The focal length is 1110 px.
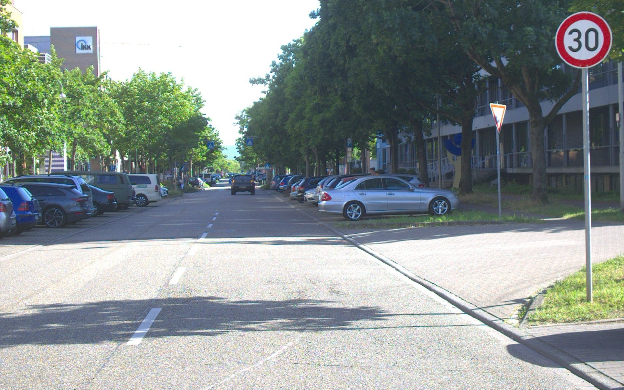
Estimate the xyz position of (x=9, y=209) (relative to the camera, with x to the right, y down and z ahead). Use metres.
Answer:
(-7.79, 0.48, 28.85)

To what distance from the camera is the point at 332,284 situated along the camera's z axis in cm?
1625

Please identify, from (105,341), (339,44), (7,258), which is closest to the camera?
(105,341)

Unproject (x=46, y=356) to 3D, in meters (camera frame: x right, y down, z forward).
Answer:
(-2.33, 1.45, 9.85)

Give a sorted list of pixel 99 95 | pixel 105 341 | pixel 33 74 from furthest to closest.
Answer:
pixel 99 95 > pixel 33 74 > pixel 105 341

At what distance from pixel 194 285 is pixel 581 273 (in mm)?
5526

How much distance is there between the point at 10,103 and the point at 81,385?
44.9 metres

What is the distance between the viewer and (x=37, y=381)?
8.76 meters

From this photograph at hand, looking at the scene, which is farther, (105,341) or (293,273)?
(293,273)

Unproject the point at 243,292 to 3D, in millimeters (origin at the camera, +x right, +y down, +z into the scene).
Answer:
(-904, 1376, 15229)

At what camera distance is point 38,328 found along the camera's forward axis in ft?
39.0

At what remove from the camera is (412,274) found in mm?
18018

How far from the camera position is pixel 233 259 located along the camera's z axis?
823 inches

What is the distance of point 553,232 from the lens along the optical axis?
24.2 metres

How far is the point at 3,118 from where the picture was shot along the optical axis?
52.1 m

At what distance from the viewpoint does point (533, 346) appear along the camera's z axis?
10326 millimetres

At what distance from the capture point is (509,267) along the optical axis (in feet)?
57.3

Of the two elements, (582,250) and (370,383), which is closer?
(370,383)

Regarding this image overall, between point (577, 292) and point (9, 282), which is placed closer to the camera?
point (577, 292)

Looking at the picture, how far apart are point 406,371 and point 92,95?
228ft

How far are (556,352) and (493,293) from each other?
4668 millimetres

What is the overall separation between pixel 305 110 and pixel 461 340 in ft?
184

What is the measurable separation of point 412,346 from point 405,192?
87.2ft
